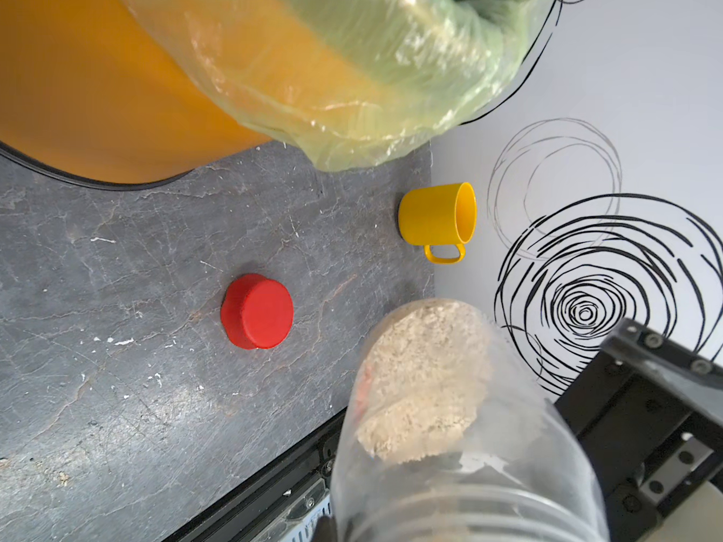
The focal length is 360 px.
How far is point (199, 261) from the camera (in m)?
0.328
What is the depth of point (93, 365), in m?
0.271
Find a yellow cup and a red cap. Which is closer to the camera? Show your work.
Yellow cup: pixel (436, 211), depth ≈ 51.6 cm
Red cap: pixel (256, 314), depth ≈ 34.4 cm
Depths: 34.4 < 51.6
Closer: red cap
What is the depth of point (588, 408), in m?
0.201
